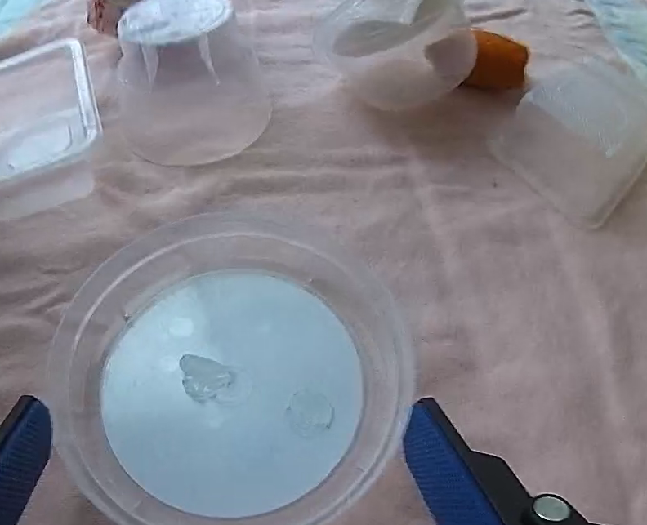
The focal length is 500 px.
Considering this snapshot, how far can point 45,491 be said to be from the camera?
111 millimetres

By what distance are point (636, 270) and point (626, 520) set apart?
0.09 metres

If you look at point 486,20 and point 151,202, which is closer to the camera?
point 151,202

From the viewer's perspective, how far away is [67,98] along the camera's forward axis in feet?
0.67

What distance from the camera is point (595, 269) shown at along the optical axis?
162 mm

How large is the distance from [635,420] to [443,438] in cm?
8.2

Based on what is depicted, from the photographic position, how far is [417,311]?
150 millimetres

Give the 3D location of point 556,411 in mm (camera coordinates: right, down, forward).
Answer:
(70, 42, 133)

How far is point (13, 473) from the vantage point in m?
0.08

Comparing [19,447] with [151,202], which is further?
[151,202]

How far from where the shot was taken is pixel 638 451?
0.411 feet

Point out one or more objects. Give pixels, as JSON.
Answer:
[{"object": "round clear plastic bowl", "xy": [231, 384]}, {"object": "upturned clear cup", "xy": [189, 84]}, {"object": "clear rectangular tub", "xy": [30, 132]}, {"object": "ribbed clear lid", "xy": [583, 141]}]

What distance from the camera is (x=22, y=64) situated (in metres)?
0.21

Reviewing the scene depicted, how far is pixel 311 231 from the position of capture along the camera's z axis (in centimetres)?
16.4

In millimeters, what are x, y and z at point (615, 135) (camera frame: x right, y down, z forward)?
(119, -49, 173)

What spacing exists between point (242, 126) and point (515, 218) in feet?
0.36

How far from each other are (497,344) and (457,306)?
1.7 cm

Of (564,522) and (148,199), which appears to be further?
(148,199)
